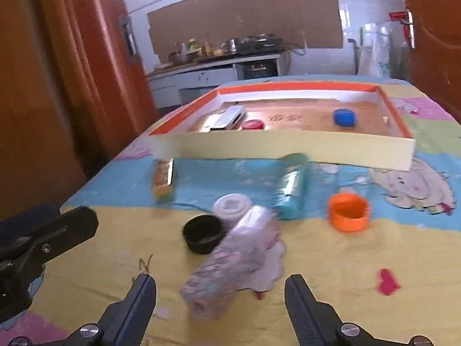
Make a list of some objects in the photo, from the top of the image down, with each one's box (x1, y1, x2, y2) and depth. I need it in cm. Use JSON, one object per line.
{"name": "silver metal object", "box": [119, 15, 139, 62], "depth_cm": 34.9}
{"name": "silver metal object", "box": [221, 38, 240, 54], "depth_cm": 194.8}
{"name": "silver metal object", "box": [210, 104, 246, 131], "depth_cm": 34.9}
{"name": "blue bottle cap", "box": [333, 109, 356, 127], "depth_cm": 28.4}
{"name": "red bottle cap", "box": [241, 119, 265, 130], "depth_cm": 30.9}
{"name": "teal bottle", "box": [272, 153, 309, 220], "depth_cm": 18.7}
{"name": "small gold box", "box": [151, 159, 173, 201], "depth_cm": 22.6}
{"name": "orange bottle cap", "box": [328, 192, 370, 233], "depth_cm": 16.8}
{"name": "white bottle cap", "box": [213, 193, 252, 230], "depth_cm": 18.8}
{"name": "black bottle cap", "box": [182, 215, 226, 255], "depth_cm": 18.2}
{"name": "silver metal object", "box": [340, 323, 360, 337], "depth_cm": 7.0}
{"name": "silver metal object", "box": [80, 323, 99, 338], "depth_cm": 6.9}

